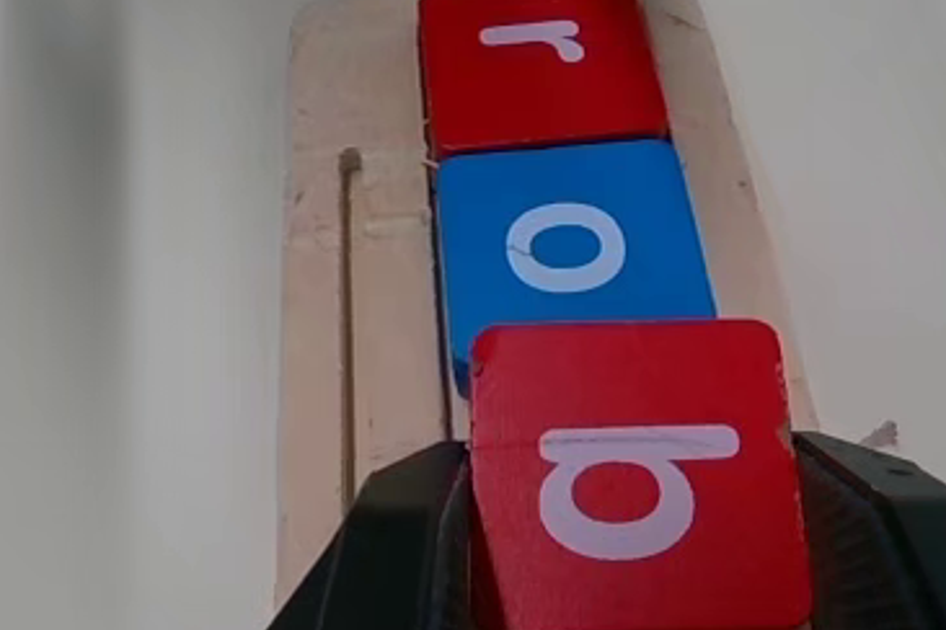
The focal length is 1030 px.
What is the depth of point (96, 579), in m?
0.12
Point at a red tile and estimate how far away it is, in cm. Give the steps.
Pixel: (634, 468)
Edge pixels: (474, 485), (797, 479)
Span in the image = sqrt((797 - 474)**2 + (485 - 479)**2) = 323 px
Physical span ~ 3.0 cm
Depth = focal length * physical span / span in the image = 1030 * 3.0 / 323 = 9.6 cm
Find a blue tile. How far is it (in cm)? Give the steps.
Pixel: (577, 233)
Edge pixels: (446, 277), (693, 222)
Span in the image = sqrt((693 - 446)**2 + (277 - 222)**2) = 253 px
Physical span ~ 2.9 cm
Depth = focal length * physical span / span in the image = 1030 * 2.9 / 253 = 11.8 cm
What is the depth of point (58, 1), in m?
0.17
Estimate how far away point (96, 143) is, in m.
0.15
